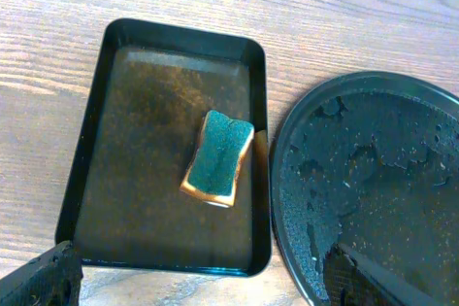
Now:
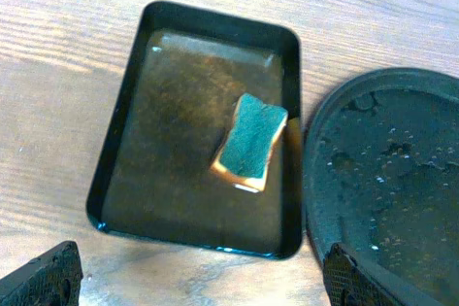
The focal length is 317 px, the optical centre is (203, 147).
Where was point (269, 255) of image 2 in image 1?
[239, 272]
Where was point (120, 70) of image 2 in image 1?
[86, 91]
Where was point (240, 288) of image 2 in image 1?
[213, 303]
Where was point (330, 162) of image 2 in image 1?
[298, 171]
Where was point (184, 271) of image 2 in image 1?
[159, 291]
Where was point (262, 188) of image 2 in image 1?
[232, 203]
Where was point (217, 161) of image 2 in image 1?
[186, 181]
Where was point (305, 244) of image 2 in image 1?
[275, 254]
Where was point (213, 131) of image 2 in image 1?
[182, 148]
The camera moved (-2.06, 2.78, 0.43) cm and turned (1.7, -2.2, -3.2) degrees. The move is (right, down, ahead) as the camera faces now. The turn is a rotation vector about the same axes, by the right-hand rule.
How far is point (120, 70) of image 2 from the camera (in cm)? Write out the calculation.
Same point in image 1: (86, 91)
Lens distortion: small
Corrected for the turn = (86, 91) rotated by (-1.7, 2.2, 3.2) degrees = (103, 95)
Parallax in y = 95 - 70 = 25 px
Pixels from centre = 95 - 147 = -52 px
Depth = (focal length * move down - pixels from centre * move ahead) / parallax = (317 * 2.78 - (-52) * 0.43) / 25 = (881.26 - (-22.36)) / 25 = 903.62 / 25 = 36.1 cm
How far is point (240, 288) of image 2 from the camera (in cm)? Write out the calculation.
Same point in image 1: (213, 303)
Lens distortion: small
Corrected for the turn = (213, 303) rotated by (-1.7, 2.2, 3.2) degrees = (216, 316)
Parallax in y = 316 - 288 = 28 px
Pixels from centre = 316 - 147 = 169 px
Depth = (focal length * move down - pixels from centre * move ahead) / parallax = (317 * 2.78 - 169 * 0.43) / 28 = (881.26 - 72.67) / 28 = 808.59 / 28 = 28.9 cm
